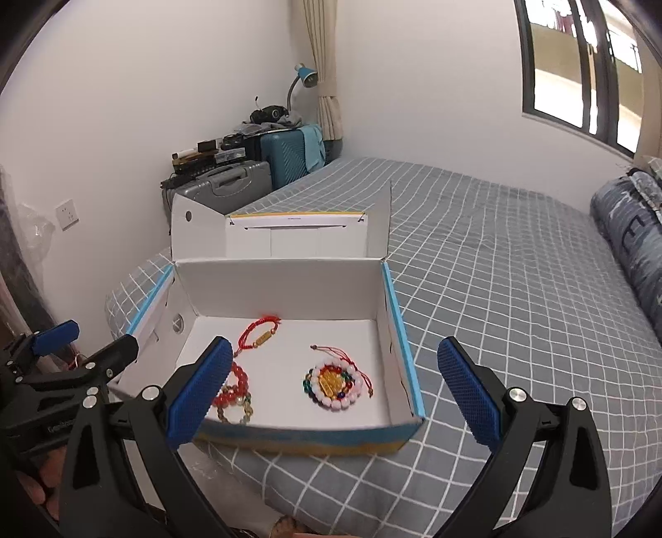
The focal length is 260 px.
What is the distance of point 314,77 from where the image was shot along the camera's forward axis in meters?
1.052

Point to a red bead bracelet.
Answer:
(232, 389)

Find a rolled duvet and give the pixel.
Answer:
(629, 232)

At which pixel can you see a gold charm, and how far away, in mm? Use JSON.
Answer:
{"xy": [262, 339], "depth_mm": 376}

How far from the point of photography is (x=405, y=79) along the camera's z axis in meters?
0.972

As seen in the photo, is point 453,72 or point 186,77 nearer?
point 186,77

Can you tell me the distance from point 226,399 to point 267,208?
0.710 meters

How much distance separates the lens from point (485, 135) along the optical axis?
92.7 centimetres

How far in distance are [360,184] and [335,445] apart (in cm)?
99.6

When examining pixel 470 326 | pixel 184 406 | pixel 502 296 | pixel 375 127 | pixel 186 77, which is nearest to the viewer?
pixel 184 406

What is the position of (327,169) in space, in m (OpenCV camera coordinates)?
(-0.052, -0.489, 1.173)

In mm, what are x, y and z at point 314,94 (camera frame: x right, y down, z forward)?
(-130, -968, 1166)

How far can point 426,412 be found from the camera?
0.276 metres

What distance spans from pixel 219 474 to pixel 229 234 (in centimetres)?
50.6

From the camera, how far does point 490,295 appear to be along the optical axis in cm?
46.7

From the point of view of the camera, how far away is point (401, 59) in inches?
36.08

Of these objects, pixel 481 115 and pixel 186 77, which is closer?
pixel 186 77

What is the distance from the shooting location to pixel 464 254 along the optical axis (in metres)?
0.612

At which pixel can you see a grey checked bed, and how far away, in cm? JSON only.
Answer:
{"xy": [497, 265], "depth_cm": 56.7}

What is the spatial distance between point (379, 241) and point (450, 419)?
0.971 ft

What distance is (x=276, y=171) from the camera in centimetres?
106.7

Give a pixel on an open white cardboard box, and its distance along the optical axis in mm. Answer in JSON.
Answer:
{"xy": [286, 286], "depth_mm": 376}
